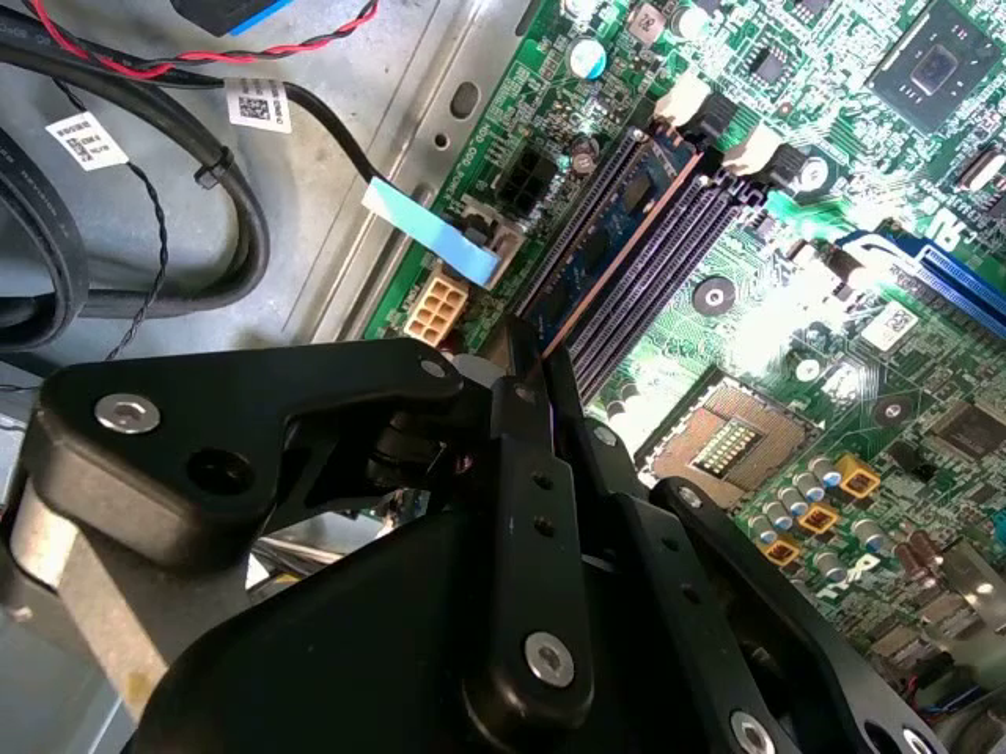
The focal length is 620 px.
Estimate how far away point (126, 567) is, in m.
0.06
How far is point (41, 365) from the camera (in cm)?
19.4
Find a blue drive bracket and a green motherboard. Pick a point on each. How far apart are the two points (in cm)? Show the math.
Blue drive bracket: at (473, 263), depth ~ 14.8 cm
Green motherboard: at (822, 388), depth ~ 19.2 cm
Offset in the image plane ~ 11.1 cm
Depth offset = 19.2 - 14.8 = 4.4 cm
Distance = sqrt(offset in the image plane**2 + depth offset**2) = sqrt(11.1**2 + 4.4**2) = 11.9 cm
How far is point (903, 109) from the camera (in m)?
0.15
